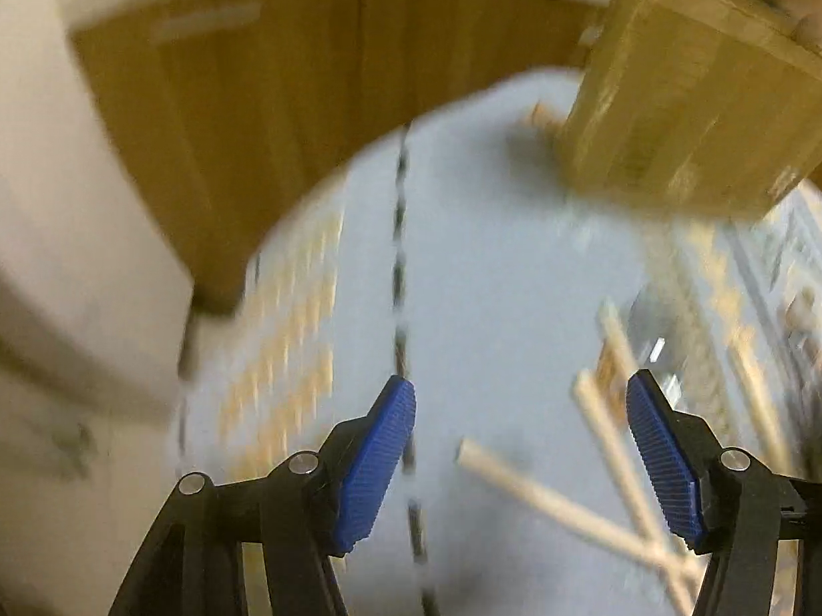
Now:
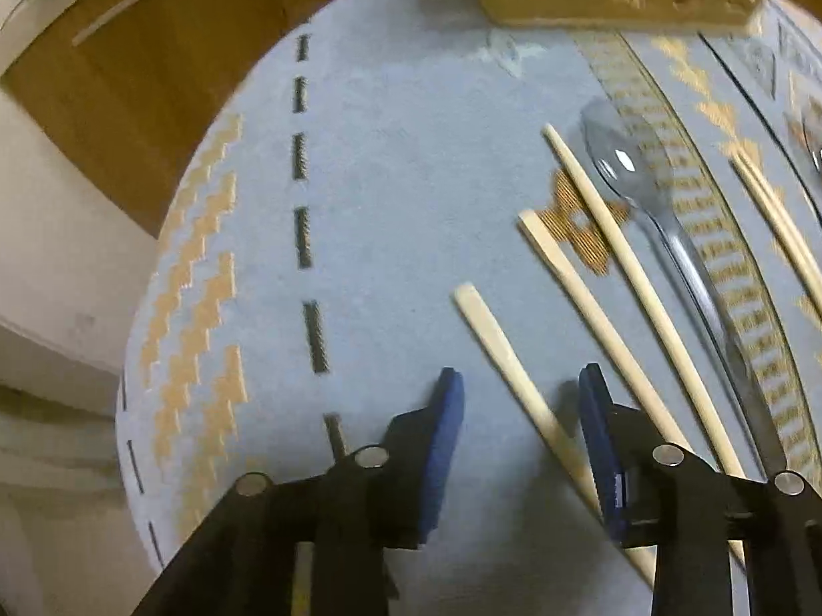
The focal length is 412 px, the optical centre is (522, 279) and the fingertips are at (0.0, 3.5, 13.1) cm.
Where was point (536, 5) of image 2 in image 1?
[609, 181]
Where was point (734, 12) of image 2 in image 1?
[760, 204]
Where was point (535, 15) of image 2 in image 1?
[605, 189]
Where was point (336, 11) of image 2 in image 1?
[437, 134]
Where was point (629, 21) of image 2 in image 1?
[677, 205]
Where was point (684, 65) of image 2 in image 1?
[712, 254]
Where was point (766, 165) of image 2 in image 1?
[754, 351]
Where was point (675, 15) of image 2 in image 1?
[714, 202]
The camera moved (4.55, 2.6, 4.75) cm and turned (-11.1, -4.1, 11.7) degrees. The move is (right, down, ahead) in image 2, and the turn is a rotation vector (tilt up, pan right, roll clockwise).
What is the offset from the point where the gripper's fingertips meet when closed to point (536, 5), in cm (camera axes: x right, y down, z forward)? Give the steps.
In image 1: (609, 181)
Lens distortion: large, but it mostly cancels out here
Corrected for the turn = (609, 181) rotated by (11.1, 4.1, -11.7) degrees = (615, 69)
Disparity in x = 615 - 536 = 79 px
Pixels from centre = 615 - 522 = 93 px
Depth = (focal length * move right - pixels from centre * move ahead) / disparity = (412 * 4.55 - 93 * 4.75) / 79 = (1874.6 - 441.75) / 79 = 1432.85 / 79 = 18.1 cm
Right of the camera ≈ 0.7 cm
Down from the camera ≈ -14.4 cm
Offset = (right, down, depth) - fingertips = (0.7, -14.4, 18.1) - (0.0, 3.5, 13.1) = (0.7, -17.9, 5.0) cm
Between the fingers? no
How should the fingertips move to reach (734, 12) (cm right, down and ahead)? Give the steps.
In image 1: (760, 204)
Lens distortion: too large to triangulate
Depth ≈ 19.5 cm
Right of the camera ≈ 13.5 cm
Down from the camera ≈ -17.0 cm
Offset = (right, down, depth) - fingertips = (13.5, -17.0, 19.5) - (0.0, 3.5, 13.1) = (13.5, -20.5, 6.4) cm
Between the fingers? no
